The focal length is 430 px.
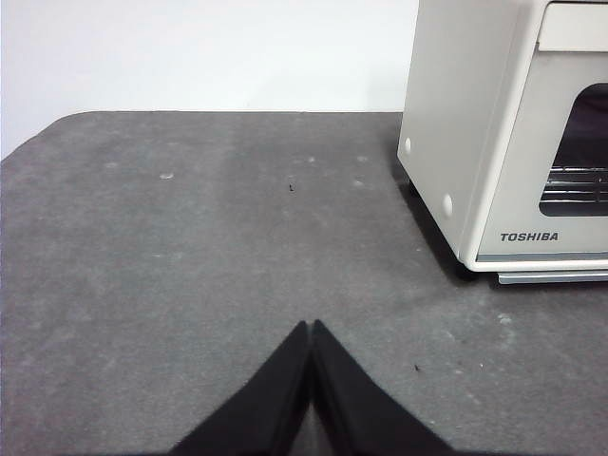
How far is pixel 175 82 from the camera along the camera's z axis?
67.3cm

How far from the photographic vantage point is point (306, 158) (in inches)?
21.55

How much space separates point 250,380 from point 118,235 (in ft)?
1.115

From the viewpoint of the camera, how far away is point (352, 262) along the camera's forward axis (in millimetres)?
360

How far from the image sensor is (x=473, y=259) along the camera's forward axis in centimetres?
30.8

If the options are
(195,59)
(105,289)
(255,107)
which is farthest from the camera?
(255,107)

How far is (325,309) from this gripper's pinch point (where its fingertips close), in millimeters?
189

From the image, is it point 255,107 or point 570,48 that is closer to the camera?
point 570,48

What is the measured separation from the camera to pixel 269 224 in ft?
1.341

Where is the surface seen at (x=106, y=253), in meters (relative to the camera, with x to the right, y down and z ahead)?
(-0.171, 0.021, 0.363)

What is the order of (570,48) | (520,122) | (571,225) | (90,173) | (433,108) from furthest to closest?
1. (90,173)
2. (433,108)
3. (571,225)
4. (520,122)
5. (570,48)

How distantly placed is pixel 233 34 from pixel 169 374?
1.769 feet

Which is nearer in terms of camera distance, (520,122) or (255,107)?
(520,122)

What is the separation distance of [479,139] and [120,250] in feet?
0.967

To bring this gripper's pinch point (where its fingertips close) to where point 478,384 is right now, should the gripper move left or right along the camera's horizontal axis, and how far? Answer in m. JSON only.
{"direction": "right", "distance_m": 0.098}

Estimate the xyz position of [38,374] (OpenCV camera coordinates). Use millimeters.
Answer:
(-162, 87, 257)

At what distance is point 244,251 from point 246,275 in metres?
0.034

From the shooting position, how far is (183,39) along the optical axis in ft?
2.108

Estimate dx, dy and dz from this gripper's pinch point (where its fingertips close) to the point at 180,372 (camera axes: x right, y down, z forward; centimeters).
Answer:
(-7.9, 5.7, 13.7)

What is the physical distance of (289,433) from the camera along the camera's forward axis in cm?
8.8

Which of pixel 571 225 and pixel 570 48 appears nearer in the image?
pixel 570 48

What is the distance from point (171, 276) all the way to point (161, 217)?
0.098 m

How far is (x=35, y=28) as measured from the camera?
0.619 m

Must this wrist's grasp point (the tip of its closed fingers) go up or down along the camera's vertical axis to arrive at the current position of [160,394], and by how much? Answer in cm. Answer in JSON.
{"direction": "down", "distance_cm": 6.5}

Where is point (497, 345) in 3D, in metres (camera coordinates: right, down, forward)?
(0.122, 0.077, 0.285)

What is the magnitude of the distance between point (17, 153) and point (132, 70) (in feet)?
0.692

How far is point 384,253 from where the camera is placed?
0.372m
